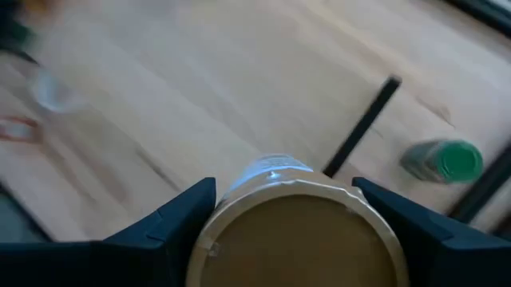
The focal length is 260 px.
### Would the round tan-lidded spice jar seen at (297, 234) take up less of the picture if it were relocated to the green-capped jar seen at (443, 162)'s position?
yes

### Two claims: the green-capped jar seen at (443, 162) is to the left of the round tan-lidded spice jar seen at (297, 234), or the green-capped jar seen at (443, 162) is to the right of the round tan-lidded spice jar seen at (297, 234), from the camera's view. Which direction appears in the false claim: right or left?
left

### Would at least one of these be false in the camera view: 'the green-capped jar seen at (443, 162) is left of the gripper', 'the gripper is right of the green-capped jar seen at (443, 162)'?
yes

